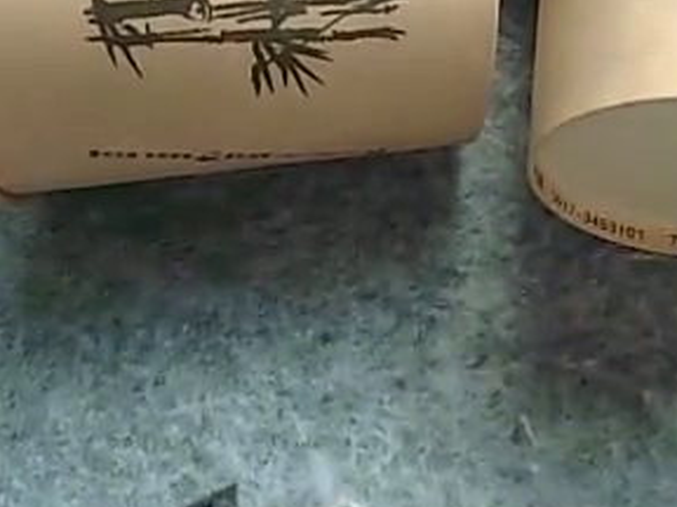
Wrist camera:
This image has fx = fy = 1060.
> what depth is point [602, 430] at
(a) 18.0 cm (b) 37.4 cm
(a) 18.0 cm
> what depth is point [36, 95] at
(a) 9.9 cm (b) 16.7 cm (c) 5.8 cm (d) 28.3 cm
(b) 16.7 cm
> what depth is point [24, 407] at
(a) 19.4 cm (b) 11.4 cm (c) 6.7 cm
(a) 19.4 cm
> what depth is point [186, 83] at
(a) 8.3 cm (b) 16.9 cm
(b) 16.9 cm
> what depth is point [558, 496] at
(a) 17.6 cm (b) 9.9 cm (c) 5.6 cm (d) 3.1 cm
(a) 17.6 cm
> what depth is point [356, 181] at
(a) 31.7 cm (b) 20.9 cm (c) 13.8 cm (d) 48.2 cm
(b) 20.9 cm
